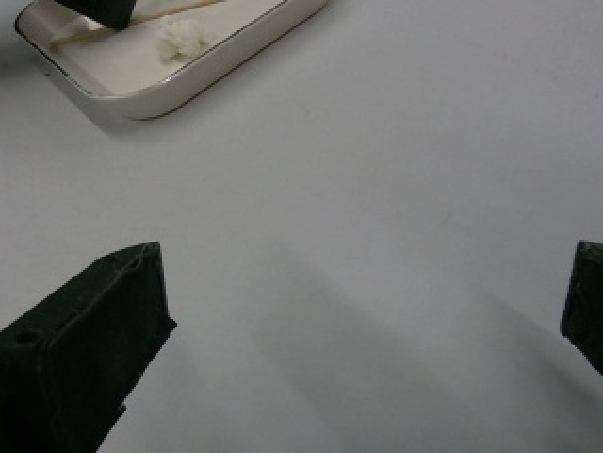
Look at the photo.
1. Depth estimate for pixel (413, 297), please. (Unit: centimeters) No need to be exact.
12cm, roughly.
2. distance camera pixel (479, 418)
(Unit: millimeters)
About 97mm from the camera.
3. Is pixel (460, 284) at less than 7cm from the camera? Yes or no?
No.
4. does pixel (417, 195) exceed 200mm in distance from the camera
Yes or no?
No.
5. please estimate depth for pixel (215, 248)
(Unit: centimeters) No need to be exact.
Close to 14cm.
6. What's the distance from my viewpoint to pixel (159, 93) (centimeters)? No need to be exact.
Around 18cm.
